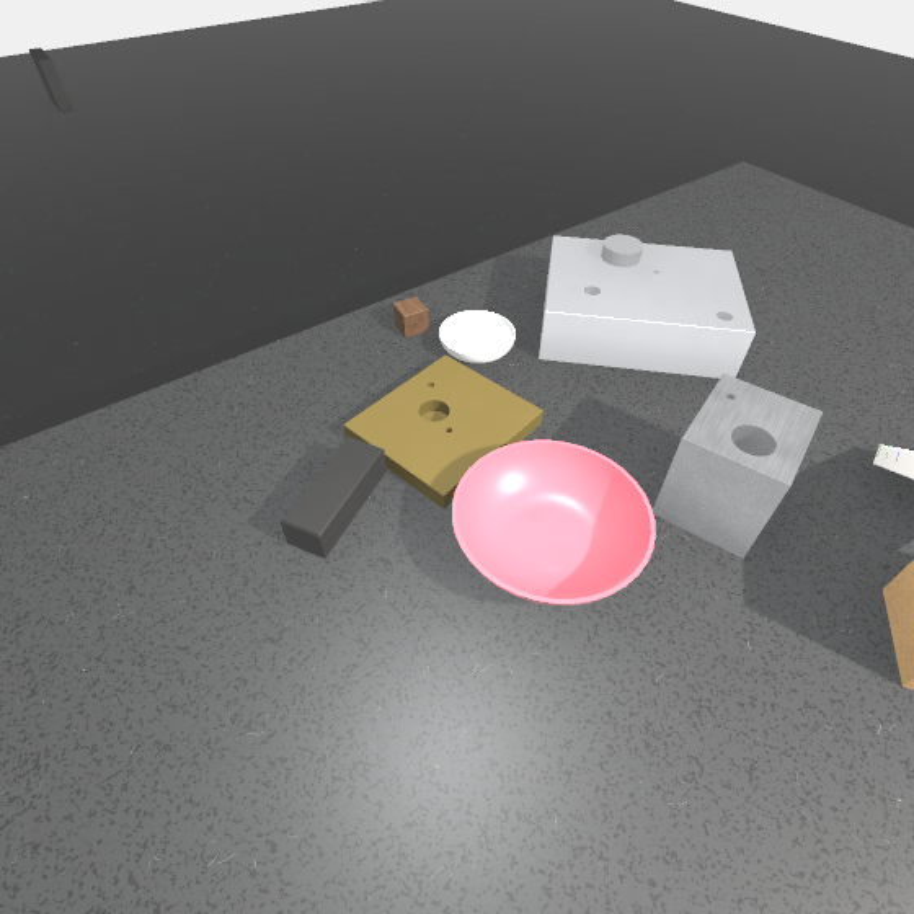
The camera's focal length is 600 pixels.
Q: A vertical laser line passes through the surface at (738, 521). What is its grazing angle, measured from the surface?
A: 0°.
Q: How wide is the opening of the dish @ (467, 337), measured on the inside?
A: 6.7 cm.
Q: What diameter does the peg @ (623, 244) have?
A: 3.7 cm.
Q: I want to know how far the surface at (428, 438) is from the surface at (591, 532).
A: 14.1 cm.
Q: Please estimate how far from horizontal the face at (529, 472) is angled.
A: 45°.
